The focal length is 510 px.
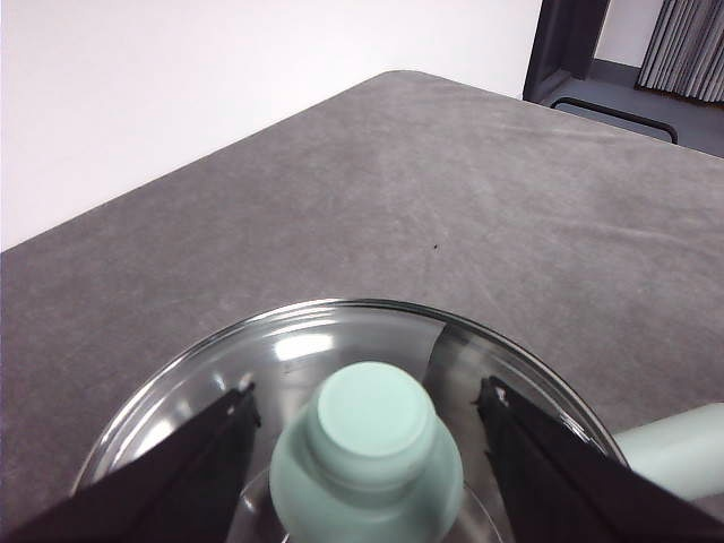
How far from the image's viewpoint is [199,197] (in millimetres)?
513

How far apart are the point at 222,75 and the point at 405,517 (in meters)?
0.534

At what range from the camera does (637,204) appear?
53.8 cm

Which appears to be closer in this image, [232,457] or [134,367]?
[232,457]

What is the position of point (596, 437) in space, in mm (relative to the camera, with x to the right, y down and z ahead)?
(70, 51, 161)

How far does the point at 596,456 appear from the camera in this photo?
0.083 metres

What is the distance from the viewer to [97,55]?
441mm

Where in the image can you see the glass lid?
(283, 350)

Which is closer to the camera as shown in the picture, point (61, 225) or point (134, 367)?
point (134, 367)

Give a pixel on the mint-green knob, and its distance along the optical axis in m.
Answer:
(367, 448), 0.114 m

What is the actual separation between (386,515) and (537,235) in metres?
0.410

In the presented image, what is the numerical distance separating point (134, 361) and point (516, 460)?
32.4cm

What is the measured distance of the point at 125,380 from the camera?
34.4 cm

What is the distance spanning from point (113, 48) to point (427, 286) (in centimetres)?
34.2

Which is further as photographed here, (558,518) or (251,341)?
(251,341)

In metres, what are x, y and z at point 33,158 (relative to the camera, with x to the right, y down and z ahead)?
(-0.283, -0.095, 0.433)

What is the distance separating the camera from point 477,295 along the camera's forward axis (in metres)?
0.422

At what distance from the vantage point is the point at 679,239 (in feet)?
1.619

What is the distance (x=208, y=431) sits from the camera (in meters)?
0.095
